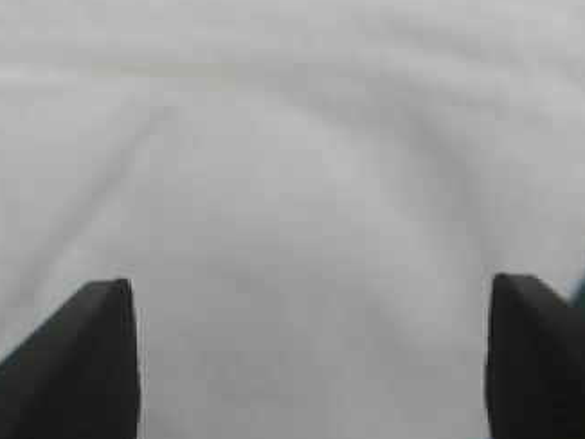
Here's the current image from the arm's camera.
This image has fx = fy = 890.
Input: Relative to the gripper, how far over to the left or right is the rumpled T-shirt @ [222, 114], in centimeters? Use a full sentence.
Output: The side-to-side move that centers the gripper on the rumpled T-shirt @ [222, 114] is 2.0 centimeters left.
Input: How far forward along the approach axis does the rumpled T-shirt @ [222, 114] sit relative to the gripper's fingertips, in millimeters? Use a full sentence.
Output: Only counting the approach direction, the rumpled T-shirt @ [222, 114] is forward of the fingertip plane by 110 millimeters.
